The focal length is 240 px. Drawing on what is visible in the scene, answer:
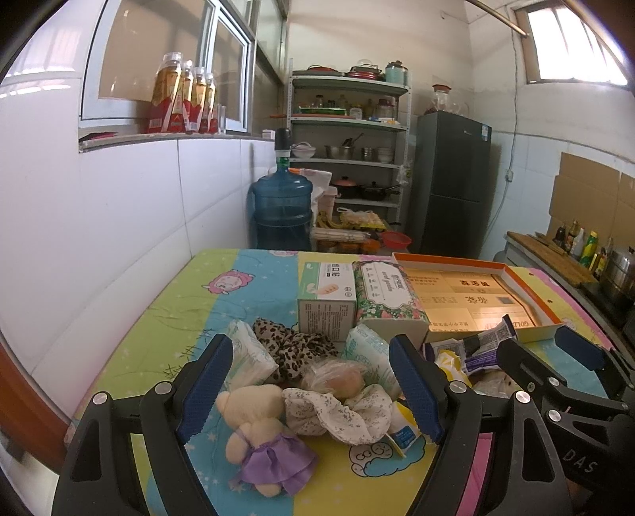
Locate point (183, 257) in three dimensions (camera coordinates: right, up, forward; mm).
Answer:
(-284, 31, 483)

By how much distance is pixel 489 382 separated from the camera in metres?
0.195

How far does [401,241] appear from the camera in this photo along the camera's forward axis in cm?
130.4

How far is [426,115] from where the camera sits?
5.395 ft

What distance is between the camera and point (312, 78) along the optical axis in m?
1.517

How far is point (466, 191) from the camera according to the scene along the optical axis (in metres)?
1.721

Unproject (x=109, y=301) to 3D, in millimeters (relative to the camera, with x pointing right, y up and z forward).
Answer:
(-288, -41, 257)

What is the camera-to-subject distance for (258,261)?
1.572 feet

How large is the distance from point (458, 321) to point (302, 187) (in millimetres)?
847

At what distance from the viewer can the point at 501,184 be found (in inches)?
63.23

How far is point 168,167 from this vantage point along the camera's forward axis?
38.7 centimetres

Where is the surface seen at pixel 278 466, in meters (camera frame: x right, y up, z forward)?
(-0.026, -0.144, 0.138)

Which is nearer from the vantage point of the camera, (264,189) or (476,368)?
(476,368)

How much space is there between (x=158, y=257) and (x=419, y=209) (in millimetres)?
2074

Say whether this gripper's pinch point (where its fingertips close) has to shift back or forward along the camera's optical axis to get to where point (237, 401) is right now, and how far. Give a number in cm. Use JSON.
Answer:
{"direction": "forward", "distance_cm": 4.7}

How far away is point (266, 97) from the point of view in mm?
1587

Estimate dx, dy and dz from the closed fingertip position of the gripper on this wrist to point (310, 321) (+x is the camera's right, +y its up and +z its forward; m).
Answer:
(-0.003, -0.022, 0.149)

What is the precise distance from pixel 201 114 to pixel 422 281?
2.033 feet

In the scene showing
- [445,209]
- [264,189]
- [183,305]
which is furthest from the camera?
[445,209]

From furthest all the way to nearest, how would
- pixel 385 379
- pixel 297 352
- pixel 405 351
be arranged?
1. pixel 297 352
2. pixel 385 379
3. pixel 405 351

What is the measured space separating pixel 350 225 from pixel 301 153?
2.778 ft

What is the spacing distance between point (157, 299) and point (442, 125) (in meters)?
2.079

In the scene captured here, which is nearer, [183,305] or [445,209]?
[183,305]

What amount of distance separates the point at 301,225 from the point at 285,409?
94.4 centimetres

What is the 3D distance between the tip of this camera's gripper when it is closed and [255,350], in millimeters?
118

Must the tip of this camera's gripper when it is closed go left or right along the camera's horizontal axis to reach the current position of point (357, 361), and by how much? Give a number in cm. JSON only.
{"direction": "right", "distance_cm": 4.3}

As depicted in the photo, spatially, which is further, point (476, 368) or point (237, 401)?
point (476, 368)
